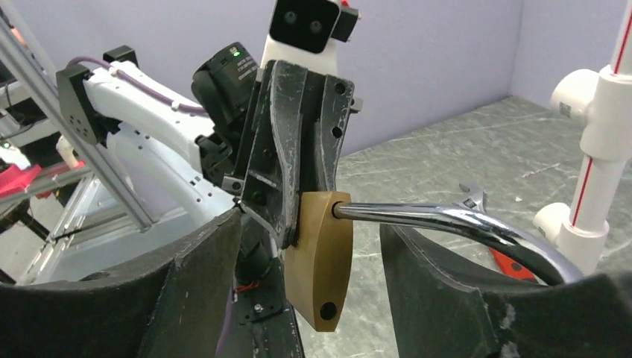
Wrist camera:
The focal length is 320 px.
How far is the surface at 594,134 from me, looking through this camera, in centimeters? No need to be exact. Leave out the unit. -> 23
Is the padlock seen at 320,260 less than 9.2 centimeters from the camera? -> no
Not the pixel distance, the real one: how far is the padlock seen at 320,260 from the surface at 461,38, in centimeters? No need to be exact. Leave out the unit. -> 80
